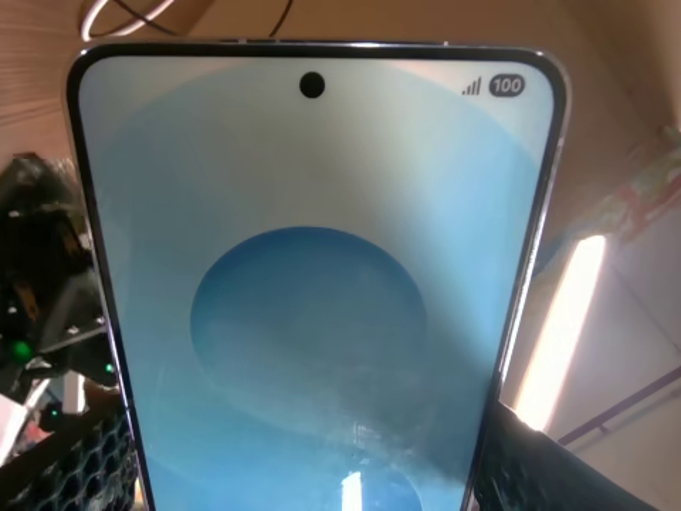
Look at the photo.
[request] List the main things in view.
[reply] Smartphone, dark textured gripper pads, cables, dark equipment with green lights, bright elongated light
[request] Tell me whether the point at column 136, row 66 is closer to the camera than the point at column 322, row 398. Answer yes or no.
[reply] yes
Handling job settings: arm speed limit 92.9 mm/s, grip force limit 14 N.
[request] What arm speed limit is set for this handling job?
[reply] The arm speed limit is 92.9 mm/s.
[request] hey which is further back, the point at column 556, row 395 or the point at column 30, row 61
[reply] the point at column 556, row 395
[request] Estimate depth: the flat blue-screened smartphone @ column 308, row 284.
[reply] approx. 0.078 metres
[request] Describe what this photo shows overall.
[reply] A smartphone with a lit screen showing a pale blue wallpaper with darker blue rounded shapes fills most of the view. Dark, textured gripper pads sit at its lower left and right edges. Behind it are a brown surface, some cables, dark equipment with green lights, and a bright elongated light.
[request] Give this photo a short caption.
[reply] Smartphone with a blue wallpaper between gripper pads
